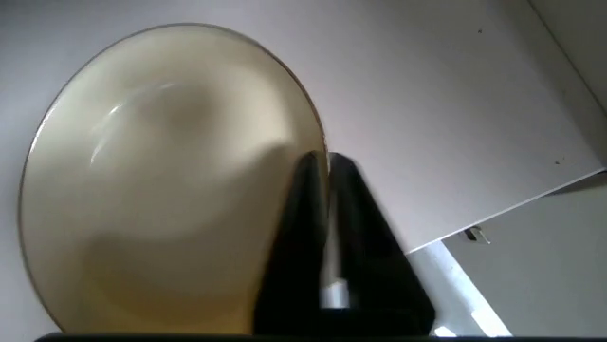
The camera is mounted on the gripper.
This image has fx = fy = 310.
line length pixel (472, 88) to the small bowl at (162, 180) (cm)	17.3
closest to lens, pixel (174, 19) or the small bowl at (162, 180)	small bowl at (162, 180)
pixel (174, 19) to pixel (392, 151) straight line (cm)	16.0
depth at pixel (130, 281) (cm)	15.7
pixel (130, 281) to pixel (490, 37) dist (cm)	22.8
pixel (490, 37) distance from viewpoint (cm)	16.3
